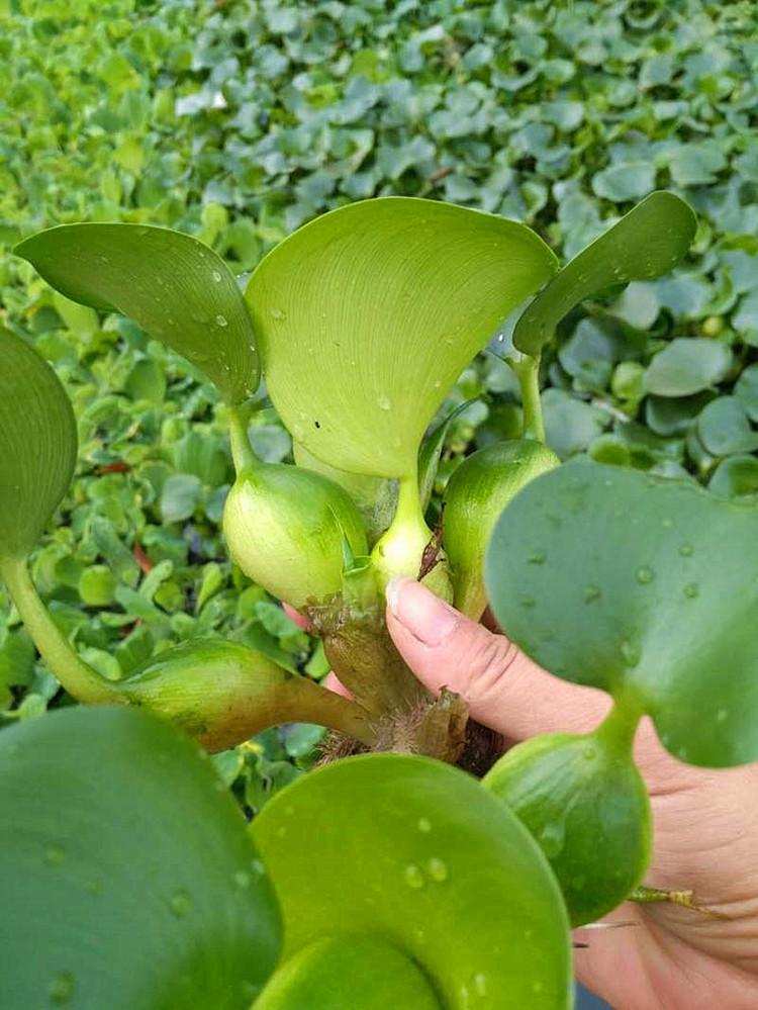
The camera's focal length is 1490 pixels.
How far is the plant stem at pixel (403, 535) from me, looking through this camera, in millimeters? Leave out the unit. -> 346
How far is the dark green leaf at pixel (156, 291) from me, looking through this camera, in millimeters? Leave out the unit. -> 327
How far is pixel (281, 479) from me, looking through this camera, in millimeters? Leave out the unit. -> 348
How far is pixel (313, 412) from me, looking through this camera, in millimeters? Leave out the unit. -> 340
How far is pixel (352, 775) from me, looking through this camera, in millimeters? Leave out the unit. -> 236
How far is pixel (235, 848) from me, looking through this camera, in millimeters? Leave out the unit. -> 224
